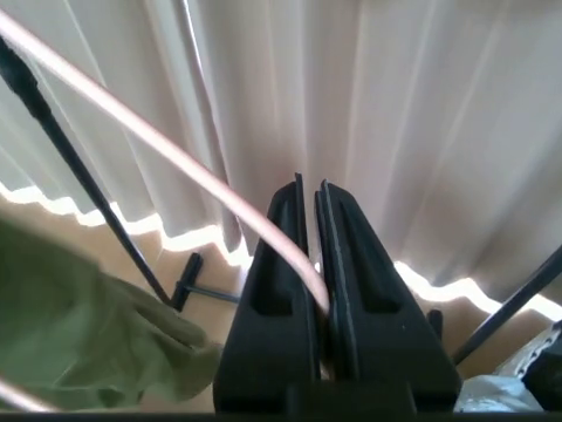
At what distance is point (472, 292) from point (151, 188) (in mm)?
946

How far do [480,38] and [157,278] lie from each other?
965mm

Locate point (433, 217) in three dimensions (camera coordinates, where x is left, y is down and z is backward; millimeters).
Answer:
(-380, 16, -948)

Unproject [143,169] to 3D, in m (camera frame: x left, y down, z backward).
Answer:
(0.329, -0.100, -0.917)

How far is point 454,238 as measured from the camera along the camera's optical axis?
98.9 centimetres

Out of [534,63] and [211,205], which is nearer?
[534,63]

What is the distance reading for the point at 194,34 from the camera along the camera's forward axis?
60.6 centimetres

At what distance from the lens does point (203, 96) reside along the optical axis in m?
0.717

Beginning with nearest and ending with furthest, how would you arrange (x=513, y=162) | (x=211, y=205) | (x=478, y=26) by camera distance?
(x=478, y=26), (x=513, y=162), (x=211, y=205)

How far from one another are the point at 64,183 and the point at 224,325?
0.600 metres

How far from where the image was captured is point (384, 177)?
83.8 centimetres

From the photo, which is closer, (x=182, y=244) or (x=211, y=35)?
(x=211, y=35)

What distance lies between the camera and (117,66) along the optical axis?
66.3cm

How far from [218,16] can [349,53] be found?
0.672ft

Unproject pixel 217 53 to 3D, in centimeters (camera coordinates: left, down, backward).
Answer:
(10.3, -25.4, -61.7)

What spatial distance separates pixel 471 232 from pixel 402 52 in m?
0.556

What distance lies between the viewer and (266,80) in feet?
2.179

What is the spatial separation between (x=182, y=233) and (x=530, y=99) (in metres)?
0.927

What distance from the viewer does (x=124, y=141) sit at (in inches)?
35.22

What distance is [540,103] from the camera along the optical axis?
2.065 ft

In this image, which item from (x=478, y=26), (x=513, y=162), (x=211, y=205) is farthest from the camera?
(x=211, y=205)

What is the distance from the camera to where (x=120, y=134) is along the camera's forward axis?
88.2cm

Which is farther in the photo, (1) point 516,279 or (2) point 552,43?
(1) point 516,279
